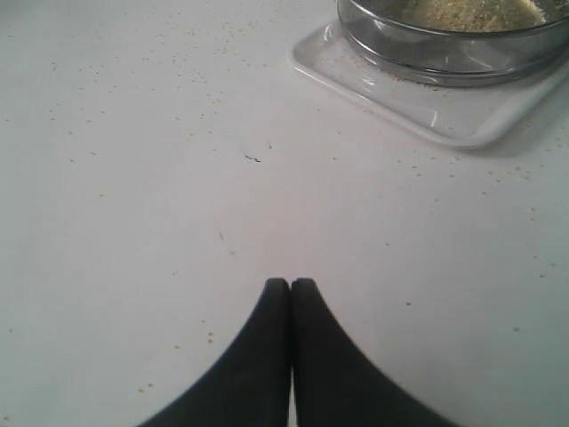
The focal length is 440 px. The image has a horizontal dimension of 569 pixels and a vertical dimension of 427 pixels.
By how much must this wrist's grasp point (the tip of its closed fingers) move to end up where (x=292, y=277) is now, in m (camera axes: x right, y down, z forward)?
(0.004, 0.014, 0.119)

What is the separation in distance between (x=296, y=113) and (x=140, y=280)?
0.172m

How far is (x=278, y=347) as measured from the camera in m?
0.083

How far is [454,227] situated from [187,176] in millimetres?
176

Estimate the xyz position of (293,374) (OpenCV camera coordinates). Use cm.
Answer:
(0.2, 3.9, 9.4)

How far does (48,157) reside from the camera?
0.336 m

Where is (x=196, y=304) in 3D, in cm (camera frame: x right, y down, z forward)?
(-4.6, 5.9, 23.3)

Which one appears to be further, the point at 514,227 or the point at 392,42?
the point at 392,42

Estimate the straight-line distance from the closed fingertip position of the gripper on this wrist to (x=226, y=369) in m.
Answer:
0.047

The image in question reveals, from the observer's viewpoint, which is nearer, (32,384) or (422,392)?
(422,392)

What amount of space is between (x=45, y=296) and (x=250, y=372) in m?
0.218

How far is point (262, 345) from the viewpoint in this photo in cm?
8.2

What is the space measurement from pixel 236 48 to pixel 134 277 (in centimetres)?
25.4

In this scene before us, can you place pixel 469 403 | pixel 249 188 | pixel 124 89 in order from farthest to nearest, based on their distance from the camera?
pixel 124 89 > pixel 249 188 > pixel 469 403

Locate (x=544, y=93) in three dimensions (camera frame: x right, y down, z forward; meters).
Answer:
(0.184, -0.070, 0.312)

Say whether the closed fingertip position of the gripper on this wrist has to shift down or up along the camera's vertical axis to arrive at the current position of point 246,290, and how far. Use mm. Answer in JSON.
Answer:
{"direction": "down", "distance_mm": 20}

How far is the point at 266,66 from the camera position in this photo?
39.1 centimetres

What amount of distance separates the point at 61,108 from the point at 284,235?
247mm

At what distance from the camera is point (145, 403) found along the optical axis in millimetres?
201

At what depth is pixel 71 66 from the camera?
428mm

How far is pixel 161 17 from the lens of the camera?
47.8 centimetres

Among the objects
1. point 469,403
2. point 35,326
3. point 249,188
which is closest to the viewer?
point 469,403

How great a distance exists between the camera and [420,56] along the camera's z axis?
12.83 inches

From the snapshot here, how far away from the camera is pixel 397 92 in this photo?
34.2 cm

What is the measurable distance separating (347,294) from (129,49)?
1.124 ft

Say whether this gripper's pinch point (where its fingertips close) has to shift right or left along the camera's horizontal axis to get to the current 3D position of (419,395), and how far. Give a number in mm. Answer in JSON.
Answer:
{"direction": "right", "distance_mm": 57}

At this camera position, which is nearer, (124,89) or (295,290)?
(295,290)
